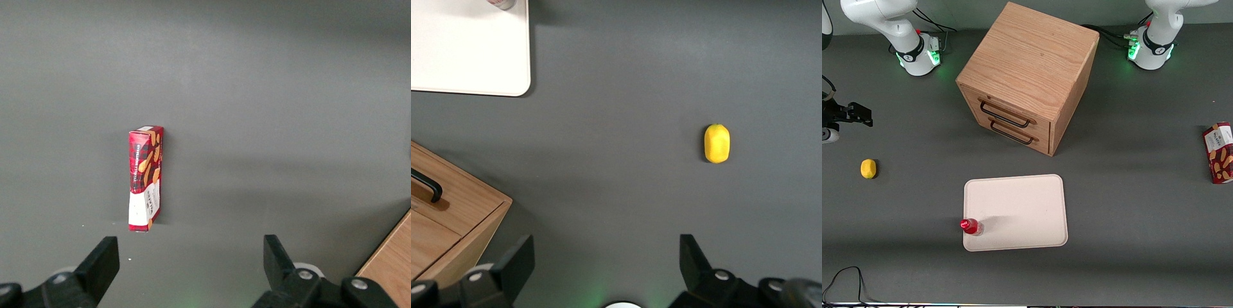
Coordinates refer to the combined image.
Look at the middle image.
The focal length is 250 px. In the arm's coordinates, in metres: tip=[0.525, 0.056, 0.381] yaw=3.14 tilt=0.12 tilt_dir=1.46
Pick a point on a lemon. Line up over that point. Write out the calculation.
Lemon: at (717, 143)
Spot straight below the gripper: (617, 134)
Offset right in the image ≈ 0.197 m
Offset up in the image ≈ -0.016 m
Image right, in the arm's axes = (cos(yaw), sin(yaw)) = (cos(3.14), sin(3.14)) = (-1.000, 0.002)
Image up, in the arm's axes = (-sin(yaw), cos(yaw)) = (-0.002, -1.000)
Move = offset right · image right + offset up · image up = 0.197 · (-1.000, 0.002) + (-0.016) · (-0.002, -1.000) = (-0.197, 0.016) m
Goal = tip + move = (0.525, 0.056) + (-0.197, 0.016) = (0.328, 0.072) m
Length of the move = √((-0.197)² + 0.016²) = 0.198 m
Lined up to begin with (within 0.02 m)? 0.198 ≥ 0.02, so no
